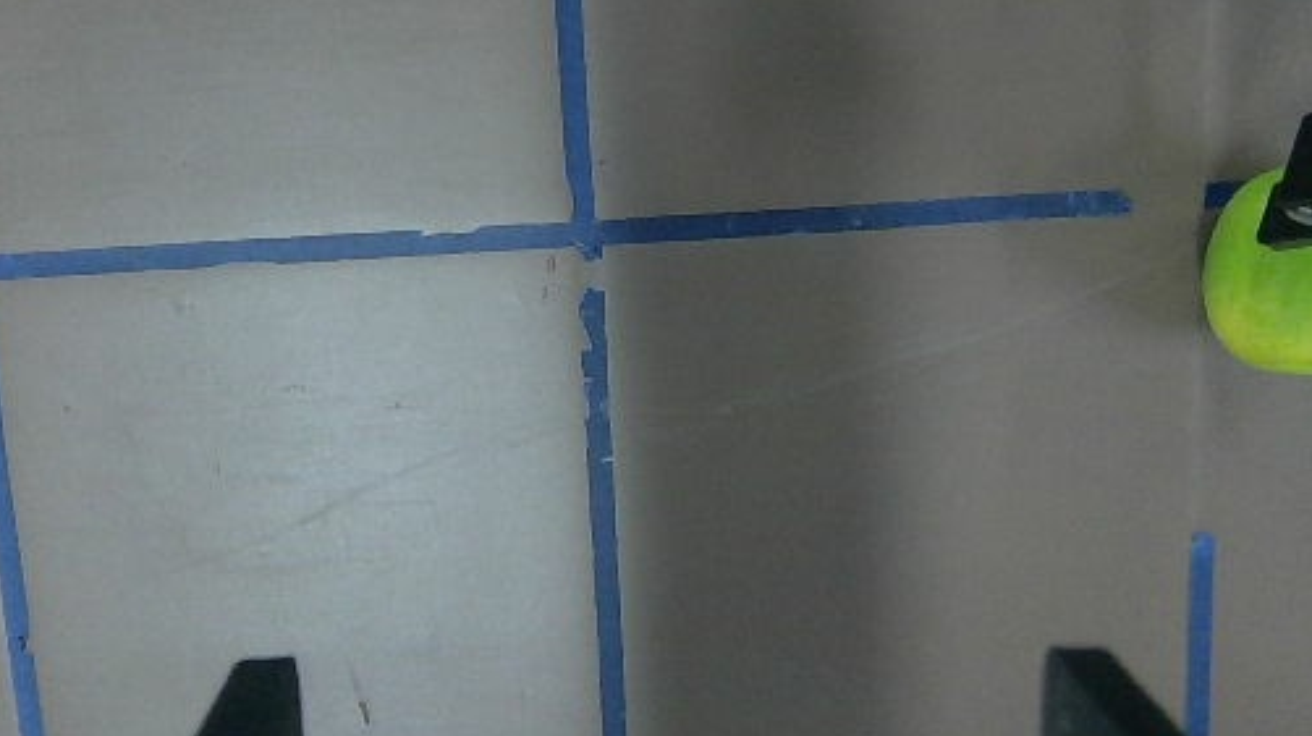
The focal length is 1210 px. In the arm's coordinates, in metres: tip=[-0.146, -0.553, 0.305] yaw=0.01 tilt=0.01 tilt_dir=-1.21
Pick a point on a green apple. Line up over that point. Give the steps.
Green apple: pixel (1305, 310)
Where the gripper would land: (605, 293)
Error right in the image ≈ 0.231 m
Error up in the image ≈ 0.001 m
Image right, in the arm's axes = (cos(yaw), sin(yaw)) = (cos(0.01), sin(0.01)) = (1.000, 0.010)
Image up, in the arm's axes = (-sin(yaw), cos(yaw)) = (-0.010, 1.000)
Move = error right × image right + error up × image up = 0.231 × (1.000, 0.010) + 0.001 × (-0.010, 1.000) = (0.231, 0.003) m
Goal = tip + move = (-0.146, -0.553) + (0.231, 0.003) = (0.085, -0.550) m
Length of the move = √(0.231² + 0.003²) = 0.231 m
Already lined up (within 0.02 m)? 0.231 ≥ 0.02, so no
